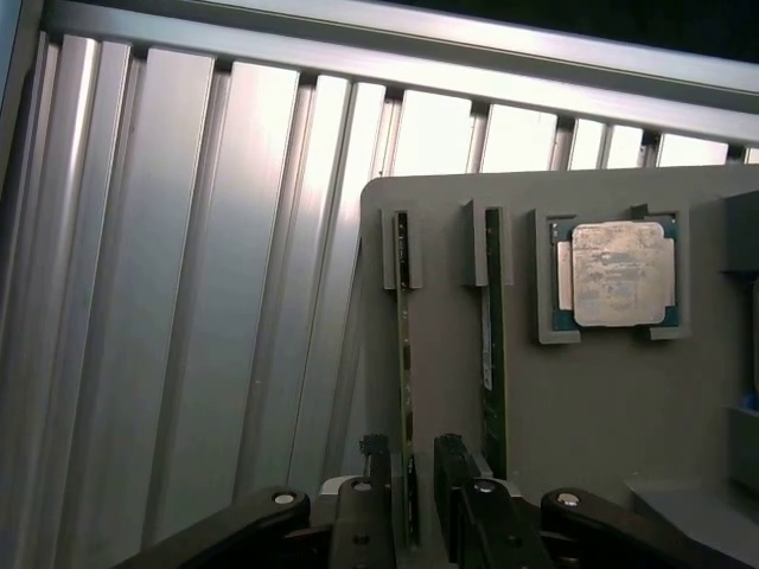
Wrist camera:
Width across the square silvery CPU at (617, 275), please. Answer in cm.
approximately 4.3 cm
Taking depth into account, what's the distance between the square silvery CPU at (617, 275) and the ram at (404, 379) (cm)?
approximately 9.8 cm
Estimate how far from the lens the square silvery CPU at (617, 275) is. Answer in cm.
approximately 19.2 cm
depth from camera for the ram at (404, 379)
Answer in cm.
approximately 18.8 cm
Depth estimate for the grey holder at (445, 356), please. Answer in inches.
approximately 8.2 in
